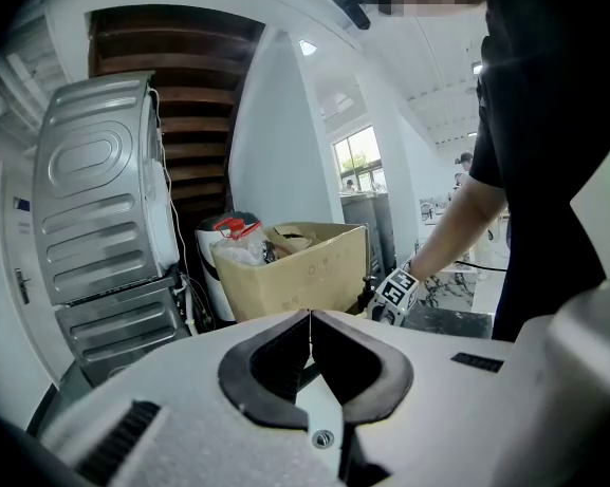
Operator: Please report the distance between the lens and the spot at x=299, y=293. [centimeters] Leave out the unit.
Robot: 46.1
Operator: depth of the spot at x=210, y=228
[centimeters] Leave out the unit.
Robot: 111.7
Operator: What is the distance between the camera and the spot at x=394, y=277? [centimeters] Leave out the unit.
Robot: 35.4
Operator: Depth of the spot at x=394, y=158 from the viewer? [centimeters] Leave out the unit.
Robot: 121.4
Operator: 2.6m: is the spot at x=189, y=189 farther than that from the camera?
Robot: No.
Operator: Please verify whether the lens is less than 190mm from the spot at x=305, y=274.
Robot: No.
